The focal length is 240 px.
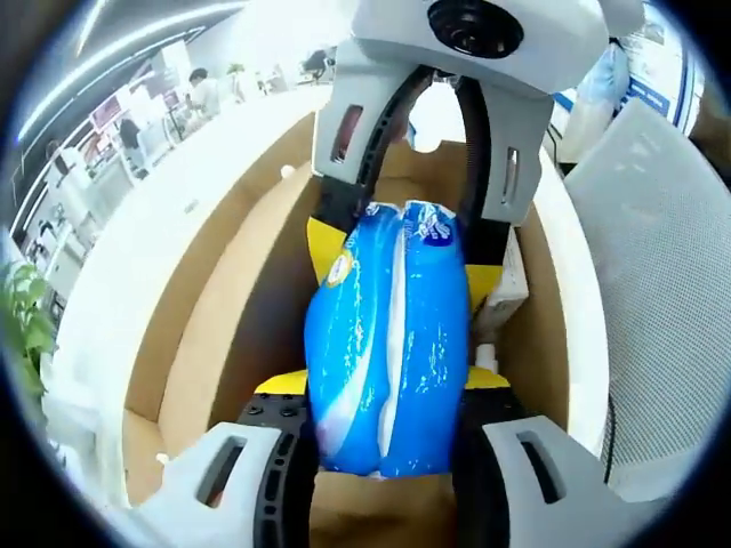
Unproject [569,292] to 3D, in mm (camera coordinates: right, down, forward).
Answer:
(192, 28, 183)

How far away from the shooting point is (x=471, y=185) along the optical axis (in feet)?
0.32

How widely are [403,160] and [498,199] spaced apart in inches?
5.09

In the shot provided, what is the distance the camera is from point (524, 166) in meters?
0.08

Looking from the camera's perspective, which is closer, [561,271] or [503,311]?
[503,311]

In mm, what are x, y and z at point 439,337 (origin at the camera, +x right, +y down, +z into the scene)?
(24, 28, 88)

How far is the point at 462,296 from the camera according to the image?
0.10 m

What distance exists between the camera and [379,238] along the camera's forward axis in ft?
0.37

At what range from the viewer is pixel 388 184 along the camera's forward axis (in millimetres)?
220

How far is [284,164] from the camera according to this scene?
9.08 inches

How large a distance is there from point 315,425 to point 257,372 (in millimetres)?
61

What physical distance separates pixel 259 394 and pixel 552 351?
0.14 meters

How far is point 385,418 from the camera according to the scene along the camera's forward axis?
72 mm

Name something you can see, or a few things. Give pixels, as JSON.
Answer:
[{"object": "open brown box", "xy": [217, 296]}]

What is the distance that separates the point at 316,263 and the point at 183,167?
654 millimetres

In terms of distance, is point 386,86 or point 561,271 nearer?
point 386,86

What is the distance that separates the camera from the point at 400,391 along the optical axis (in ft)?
0.25

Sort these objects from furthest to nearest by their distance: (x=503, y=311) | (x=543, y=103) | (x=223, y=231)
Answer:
(x=223, y=231) → (x=503, y=311) → (x=543, y=103)
